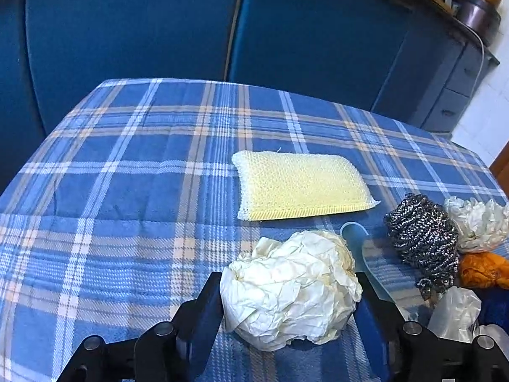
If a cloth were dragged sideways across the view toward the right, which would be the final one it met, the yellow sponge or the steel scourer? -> the steel scourer
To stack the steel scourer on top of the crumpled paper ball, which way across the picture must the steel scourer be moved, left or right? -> left
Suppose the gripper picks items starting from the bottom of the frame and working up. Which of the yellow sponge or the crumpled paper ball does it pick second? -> the yellow sponge
